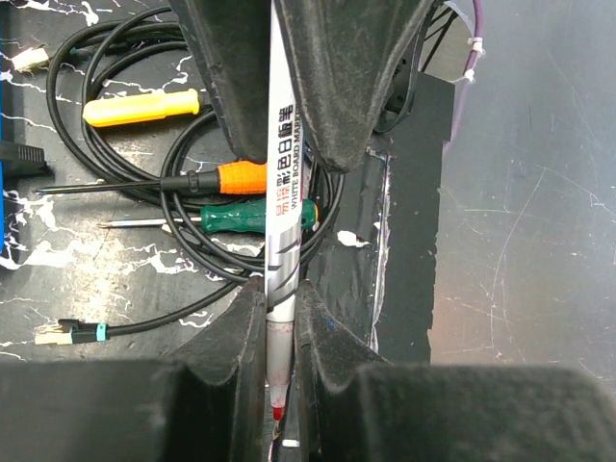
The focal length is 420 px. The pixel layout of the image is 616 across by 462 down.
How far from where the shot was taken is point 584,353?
1.350ft

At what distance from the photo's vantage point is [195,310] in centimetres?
30.3

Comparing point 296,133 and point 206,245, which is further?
point 206,245

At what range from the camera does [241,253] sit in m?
0.323

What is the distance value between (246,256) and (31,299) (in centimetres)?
15.1

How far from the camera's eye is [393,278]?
36.0 centimetres

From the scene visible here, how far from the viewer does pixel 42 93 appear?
0.301 metres

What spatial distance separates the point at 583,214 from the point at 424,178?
191 mm

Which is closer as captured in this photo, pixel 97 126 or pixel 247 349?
pixel 247 349

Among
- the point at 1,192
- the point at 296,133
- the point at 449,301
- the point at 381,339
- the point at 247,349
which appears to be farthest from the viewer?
the point at 449,301

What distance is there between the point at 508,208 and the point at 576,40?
9.65 inches

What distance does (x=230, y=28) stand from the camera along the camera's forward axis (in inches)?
4.13

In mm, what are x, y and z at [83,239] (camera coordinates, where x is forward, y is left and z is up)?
(290, 162, -6)

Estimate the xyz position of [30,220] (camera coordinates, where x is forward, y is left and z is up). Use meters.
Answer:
(0.282, 0.196, 0.007)

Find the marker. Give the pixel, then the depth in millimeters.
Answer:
[281,241], 117 millimeters

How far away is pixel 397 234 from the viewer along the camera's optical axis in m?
0.370

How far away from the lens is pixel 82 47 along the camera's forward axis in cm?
30.7

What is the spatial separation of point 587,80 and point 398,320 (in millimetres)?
374
